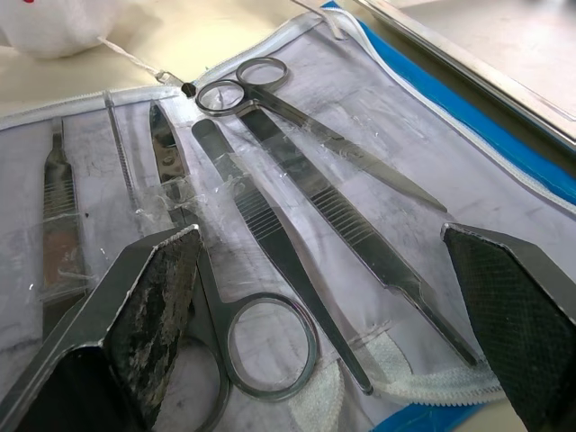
Tell me which of the point at column 478, row 312 and the instruments at column 315, row 184 is more distant from the lens.
1) the point at column 478, row 312
2) the instruments at column 315, row 184
Answer: 2) the instruments at column 315, row 184
Under 6 centimetres from the camera, the pack at column 468, row 117?
1) Yes
2) No
Answer: 2) No
The point at column 127, row 55 is less than 30 centimetres from camera, true?
1) No
2) Yes
Answer: 2) Yes
In this image, is the point at column 219, row 205 over 7 centimetres away from the camera?
1) Yes
2) No
Answer: 1) Yes
What distance separates the point at column 76, row 355 from the instruments at column 315, row 184?
1) 17.3 centimetres
2) 8.0 centimetres
Answer: 2) 8.0 centimetres
